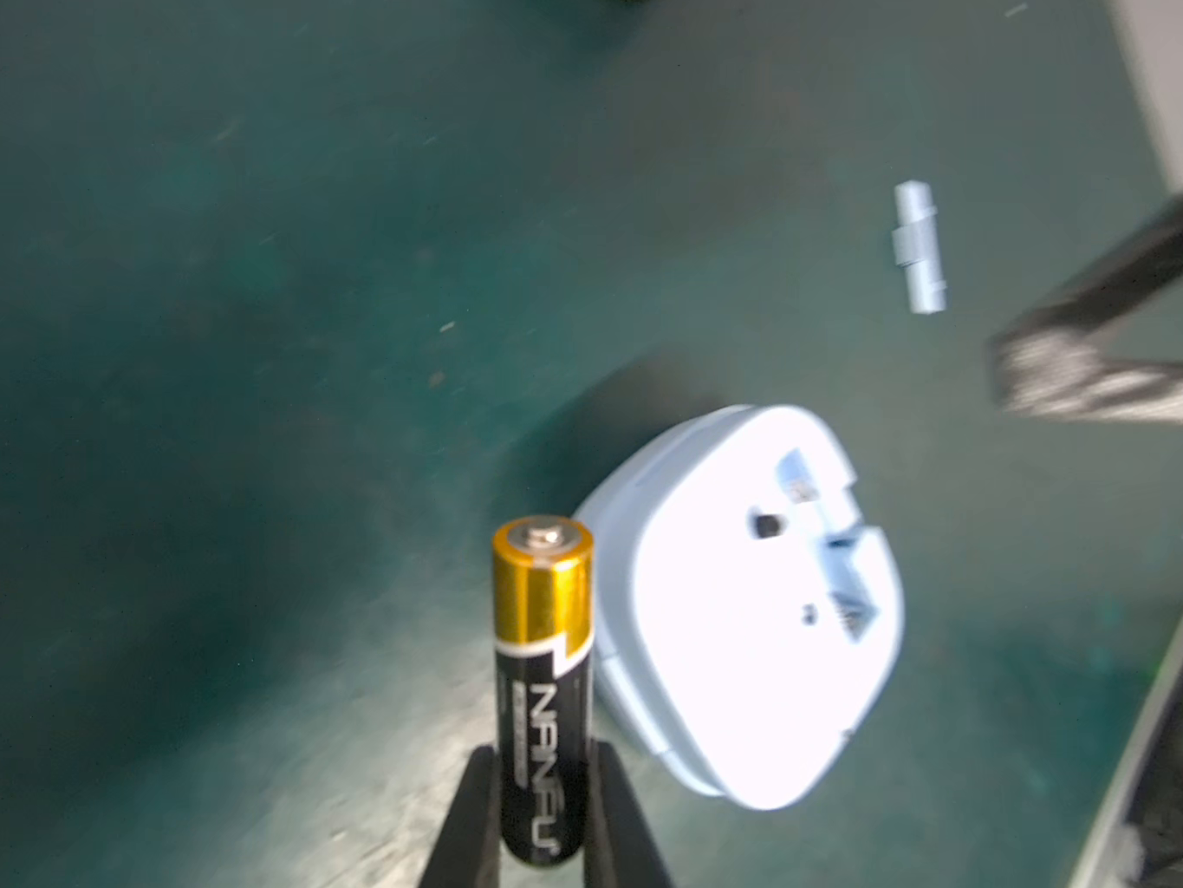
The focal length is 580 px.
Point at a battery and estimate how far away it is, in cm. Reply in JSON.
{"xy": [542, 547], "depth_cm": 7.7}
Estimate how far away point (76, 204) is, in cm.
12.3
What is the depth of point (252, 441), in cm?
13.5
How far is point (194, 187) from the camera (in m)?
0.134
